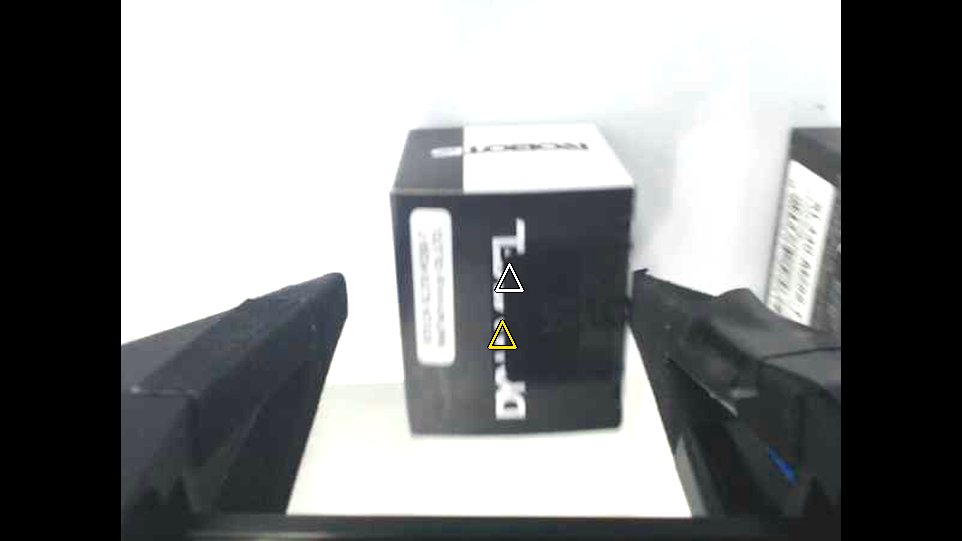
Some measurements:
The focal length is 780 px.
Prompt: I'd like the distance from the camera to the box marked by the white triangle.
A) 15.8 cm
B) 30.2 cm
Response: A) 15.8 cm

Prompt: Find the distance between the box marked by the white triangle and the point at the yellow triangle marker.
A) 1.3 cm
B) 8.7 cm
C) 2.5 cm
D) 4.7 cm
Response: A) 1.3 cm

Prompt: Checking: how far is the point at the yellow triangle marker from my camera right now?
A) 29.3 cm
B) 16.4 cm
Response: B) 16.4 cm

